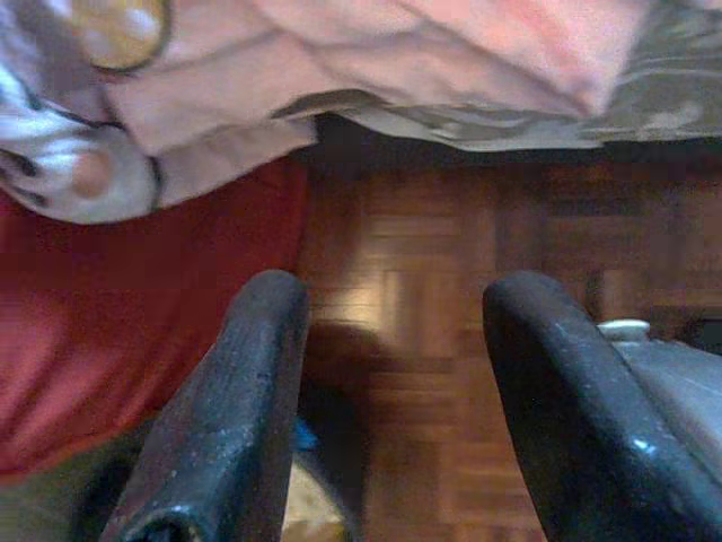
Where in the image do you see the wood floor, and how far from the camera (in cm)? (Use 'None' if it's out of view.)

(450, 294), 67.5 centimeters

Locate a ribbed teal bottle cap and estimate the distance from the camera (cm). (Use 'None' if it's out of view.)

None

